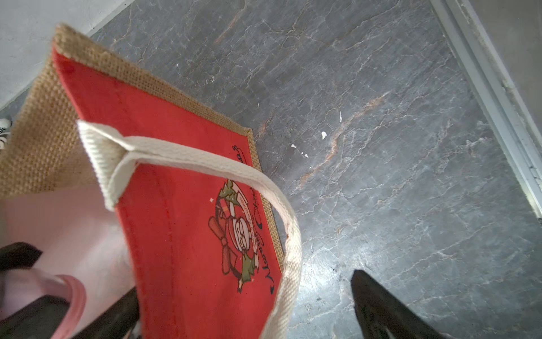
* **Cam view up-or-down from the gripper's centerline for the white woven handle at 115,152:** up
* **the white woven handle at 115,152 offset from gripper (L/R):** left 6 centimeters
* **the white woven handle at 115,152 forward distance from tips along the approach axis:** 1 centimeter
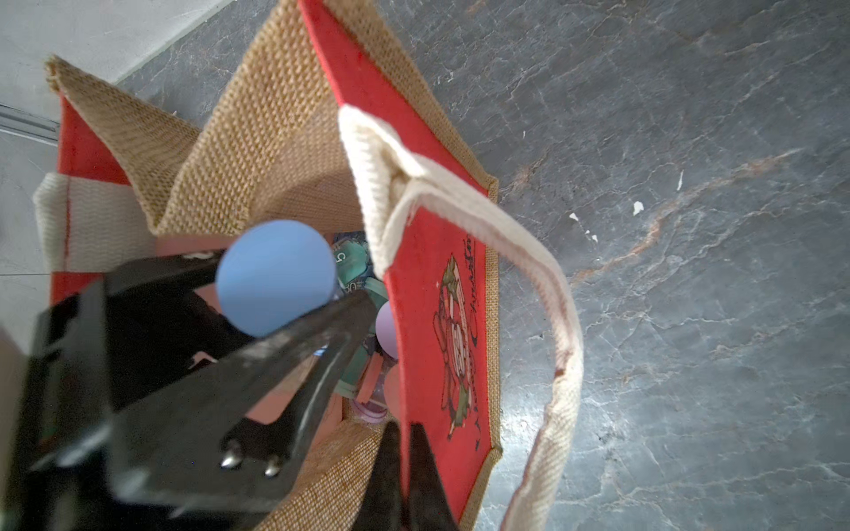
* **Cam view up-or-down from the gripper's centerline for the white woven handle at 399,181:** up
* **the canvas bag at 264,164 offset from gripper (L/R):** left 6 centimeters
* **the canvas bag at 264,164 forward distance from tips along the approach axis:** 5 centimeters
